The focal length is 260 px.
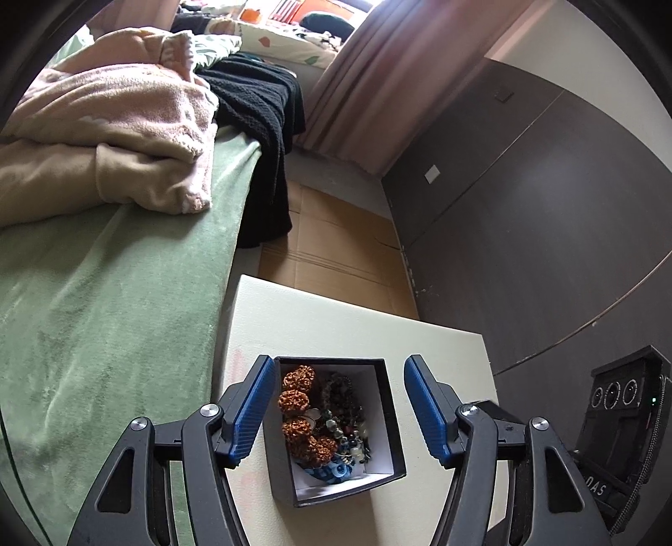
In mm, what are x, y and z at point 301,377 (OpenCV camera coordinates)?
(-26, 62, 179)

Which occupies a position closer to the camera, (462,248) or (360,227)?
(462,248)

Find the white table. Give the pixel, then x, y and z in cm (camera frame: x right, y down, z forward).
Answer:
[336, 328], at (-0.2, 4.2, 29.8)

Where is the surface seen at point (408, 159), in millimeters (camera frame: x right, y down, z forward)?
(435, -813, 1402)

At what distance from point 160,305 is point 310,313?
16.4 cm

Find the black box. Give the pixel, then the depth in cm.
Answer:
[336, 424], 19.5 cm

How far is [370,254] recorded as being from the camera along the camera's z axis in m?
1.158

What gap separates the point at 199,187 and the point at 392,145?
4.594 ft

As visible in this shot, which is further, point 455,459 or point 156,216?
point 156,216

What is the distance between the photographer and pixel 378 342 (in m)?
0.319

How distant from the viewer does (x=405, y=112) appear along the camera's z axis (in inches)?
45.80

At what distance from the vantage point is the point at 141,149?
20.2 cm

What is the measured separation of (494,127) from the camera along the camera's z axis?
32.70 inches

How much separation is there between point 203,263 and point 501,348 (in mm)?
836

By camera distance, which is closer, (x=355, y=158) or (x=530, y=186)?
(x=530, y=186)

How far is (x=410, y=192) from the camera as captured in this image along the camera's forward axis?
4.372ft

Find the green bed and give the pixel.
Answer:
(105,303)

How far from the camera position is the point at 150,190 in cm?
22.2

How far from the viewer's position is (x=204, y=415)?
72mm

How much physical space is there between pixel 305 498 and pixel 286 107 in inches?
40.92
